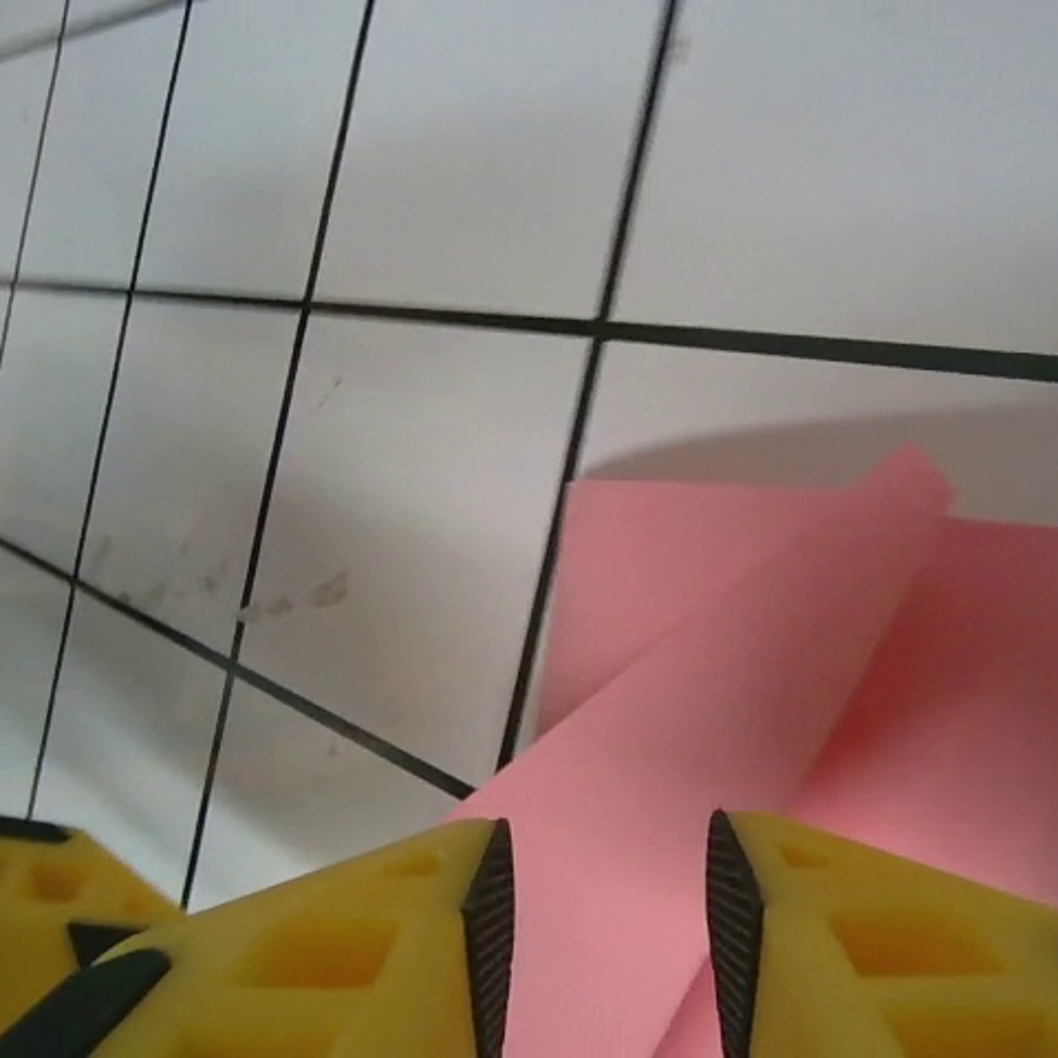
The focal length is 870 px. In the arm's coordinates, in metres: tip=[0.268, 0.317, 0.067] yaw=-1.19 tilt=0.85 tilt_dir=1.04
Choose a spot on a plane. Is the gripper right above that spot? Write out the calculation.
Plane: at (770, 664)
Spot straight below the gripper: (817, 798)
Error right in the image ≈ -0.006 m
Error up in the image ≈ 0.022 m
Image right, in the arm's axes = (cos(yaw), sin(yaw)) = (cos(-1.19), sin(-1.19)) = (0.372, -0.928)
Image up, in the arm's axes = (-sin(yaw), cos(yaw)) = (0.928, 0.372)
Move = error right · image right + error up · image up = -0.006 · (0.372, -0.928) + 0.022 · (0.928, 0.372) = (0.018, 0.014) m
Target = tip + move = (0.268, 0.317) + (0.018, 0.014) = (0.286, 0.331) m
Length of the move = √(0.018² + 0.014²) = 0.023 m
Lined up (within 0.02 m)? 0.023 ≥ 0.02, so no
